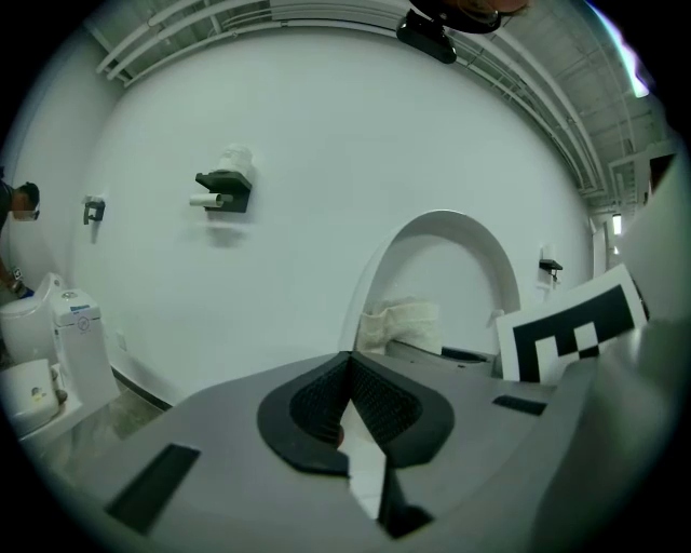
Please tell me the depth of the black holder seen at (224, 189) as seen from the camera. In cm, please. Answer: 42.9 cm
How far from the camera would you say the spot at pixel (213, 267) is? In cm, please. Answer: 45.9 cm
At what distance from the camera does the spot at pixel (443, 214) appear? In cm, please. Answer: 22.3 cm
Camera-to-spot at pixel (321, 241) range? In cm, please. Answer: 49.8 cm
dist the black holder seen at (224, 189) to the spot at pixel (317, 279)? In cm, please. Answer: 44.1 cm
